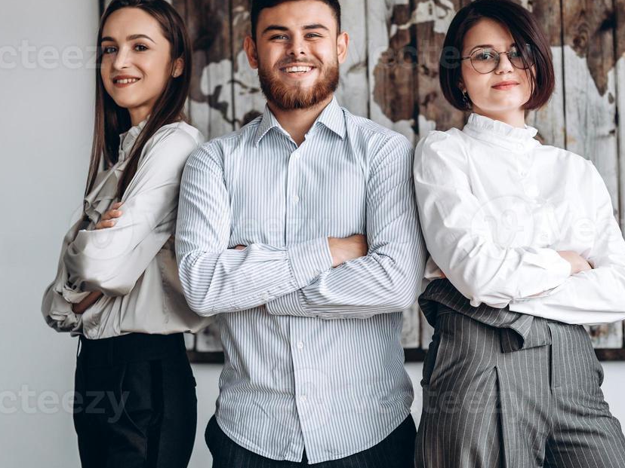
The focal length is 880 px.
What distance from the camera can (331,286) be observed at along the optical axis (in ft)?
5.84

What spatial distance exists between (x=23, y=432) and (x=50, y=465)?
0.48 ft

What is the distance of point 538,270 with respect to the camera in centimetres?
166

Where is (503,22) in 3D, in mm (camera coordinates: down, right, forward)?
(-444, 401, 1844)

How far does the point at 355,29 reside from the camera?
8.54 feet

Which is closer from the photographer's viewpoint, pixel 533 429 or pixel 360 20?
pixel 533 429

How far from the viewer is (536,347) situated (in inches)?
66.3

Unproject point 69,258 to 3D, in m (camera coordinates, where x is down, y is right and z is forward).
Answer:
(0.06, -0.55, 2.03)

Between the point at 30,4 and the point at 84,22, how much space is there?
0.22m

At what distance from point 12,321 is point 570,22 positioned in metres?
2.01

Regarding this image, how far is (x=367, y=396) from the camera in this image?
1.85 meters

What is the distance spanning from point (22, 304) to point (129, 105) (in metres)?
1.10

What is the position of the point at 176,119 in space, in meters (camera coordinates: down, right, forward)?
(-0.28, -0.33, 2.19)

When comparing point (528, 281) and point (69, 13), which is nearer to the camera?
point (528, 281)

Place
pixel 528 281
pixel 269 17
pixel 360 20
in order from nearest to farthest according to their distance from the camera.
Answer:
pixel 528 281 → pixel 269 17 → pixel 360 20

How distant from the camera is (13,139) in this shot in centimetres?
300

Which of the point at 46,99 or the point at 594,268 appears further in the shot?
the point at 46,99

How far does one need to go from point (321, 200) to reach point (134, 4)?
721 millimetres

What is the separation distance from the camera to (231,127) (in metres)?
2.72

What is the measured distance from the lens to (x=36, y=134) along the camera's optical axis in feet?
9.78

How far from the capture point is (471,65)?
6.13 feet

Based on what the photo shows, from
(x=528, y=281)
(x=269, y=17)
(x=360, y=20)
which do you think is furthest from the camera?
(x=360, y=20)

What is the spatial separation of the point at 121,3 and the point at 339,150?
0.69 m
